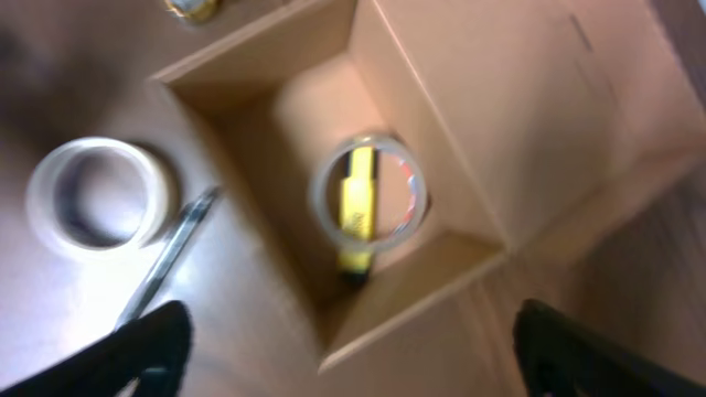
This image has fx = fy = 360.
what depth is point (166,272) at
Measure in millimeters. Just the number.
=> 294
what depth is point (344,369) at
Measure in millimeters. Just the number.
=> 309
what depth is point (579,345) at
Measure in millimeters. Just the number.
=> 71
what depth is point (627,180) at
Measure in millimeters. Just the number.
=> 225
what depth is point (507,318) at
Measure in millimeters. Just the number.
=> 321
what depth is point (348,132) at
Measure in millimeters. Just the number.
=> 304
